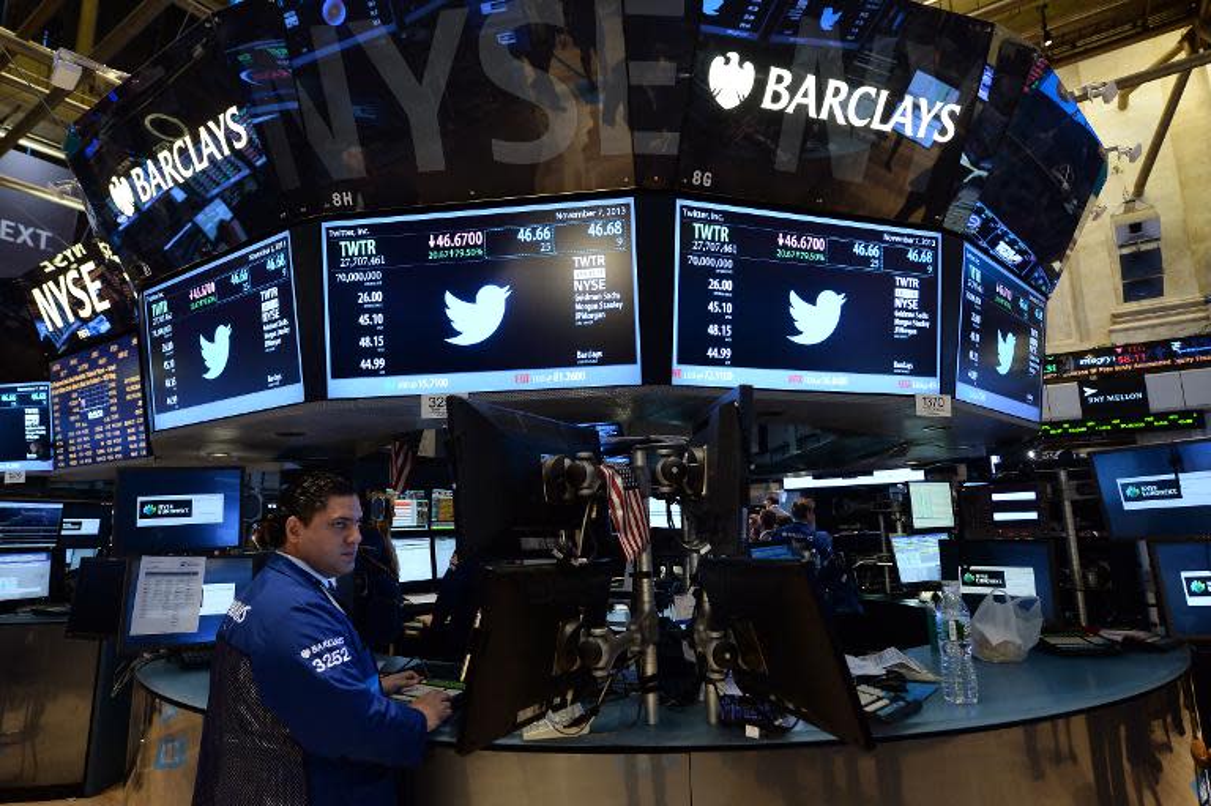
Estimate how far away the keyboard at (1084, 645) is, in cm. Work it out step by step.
Edges: (1039, 644), (1118, 644)
True size ~ 30.6 cm
Size in pixels = 1118 - 1039 = 79 px
Focal length ~ 780 px
Depth = focal length * true size / size in pixels = 780 * 30.6 / 79 = 302.1 cm
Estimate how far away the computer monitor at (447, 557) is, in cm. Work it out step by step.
Edges: (438, 536), (443, 576)
True size ~ 35.0 cm
Size in pixels = sqrt((443 - 438)**2 + (576 - 536)**2) = 40 px
Depth = focal length * true size / size in pixels = 780 * 35.0 / 40 = 682.5 cm
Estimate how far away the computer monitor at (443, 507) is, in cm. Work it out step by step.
Edges: (442, 488), (442, 530)
True size ~ 36.1 cm
Size in pixels = 530 - 488 = 42 px
Depth = focal length * true size / size in pixels = 780 * 36.1 / 42 = 670.4 cm
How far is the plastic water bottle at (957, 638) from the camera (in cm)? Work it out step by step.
Edges: (949, 586), (962, 704)
True size ~ 34.5 cm
Size in pixels = sqrt((962 - 949)**2 + (704 - 586)**2) = 119 px
Depth = focal length * true size / size in pixels = 780 * 34.5 / 119 = 226.1 cm
